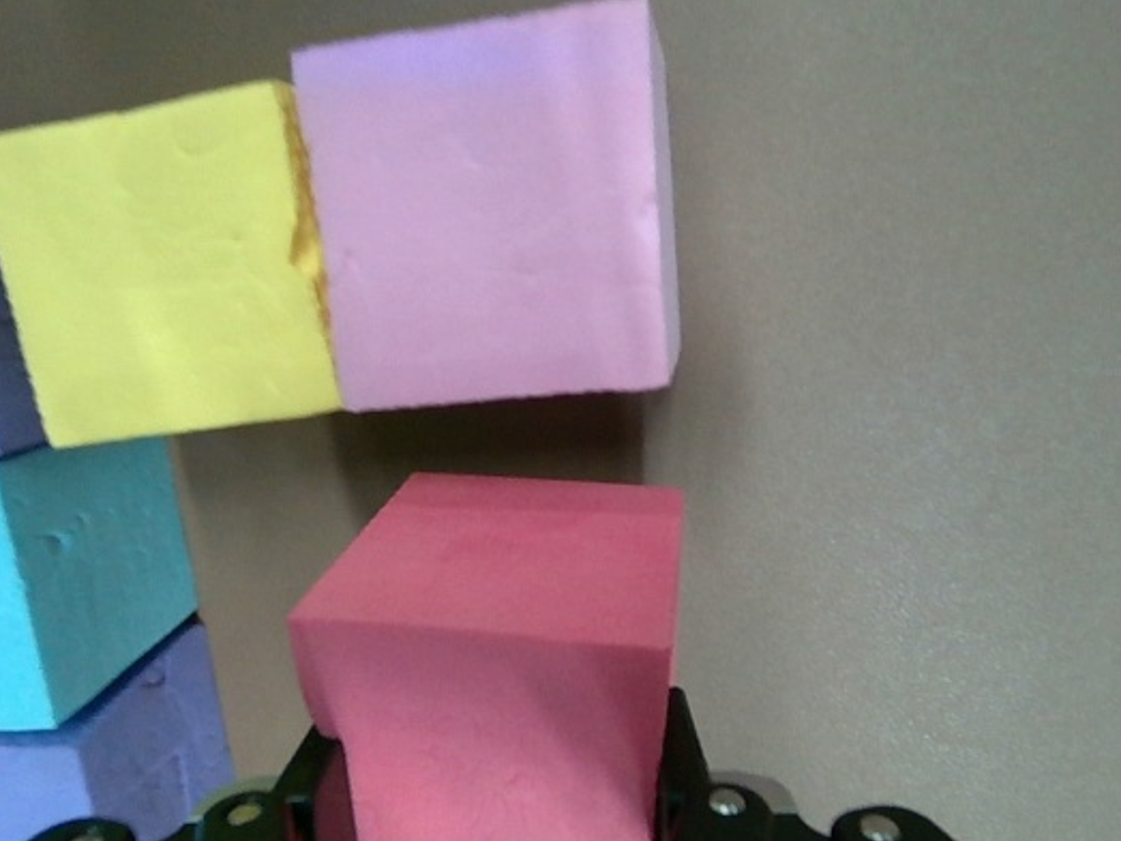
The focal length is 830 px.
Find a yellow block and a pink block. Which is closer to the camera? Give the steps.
Yellow block: pixel (155, 228), depth ~ 14.8 cm
Pink block: pixel (483, 644), depth ~ 12.4 cm
Comparison: 12.4 < 14.8
Closer: pink block
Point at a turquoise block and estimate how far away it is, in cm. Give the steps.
Position in the image: (31, 571)
Edges: (15, 458), (39, 727)
Size in the image = sqrt((39 - 15)**2 + (727 - 458)**2) = 270 px
Actual size ~ 5.8 cm
Distance from the camera = focal length * actual size / size in the image = 830 * 5.8 / 270 = 17.8 cm
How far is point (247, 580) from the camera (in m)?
0.231
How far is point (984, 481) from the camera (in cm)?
19.2
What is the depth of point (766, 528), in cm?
20.4
